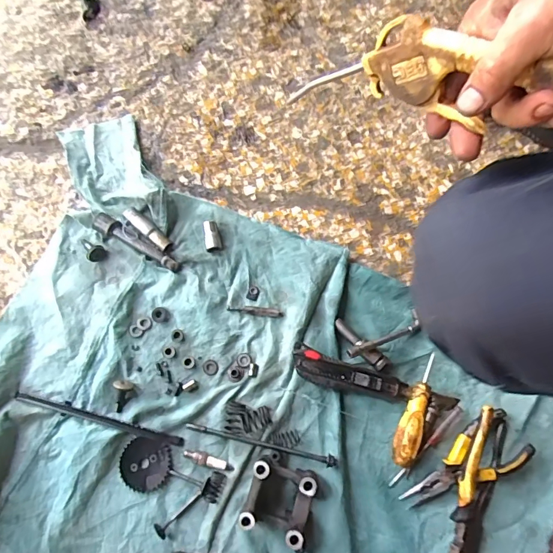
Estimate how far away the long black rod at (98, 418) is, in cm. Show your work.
Edge pixels: (15, 394), (184, 444)
Physical span ≈ 21.0 cm
Apparent span = √((184 − 15)² + (444 − 394)²) = 176 px
Focal length ≈ 410 px
Distance = focal length × physical span ÷ apparent span = 410 × 21.0 ÷ 176 = 48.9 cm
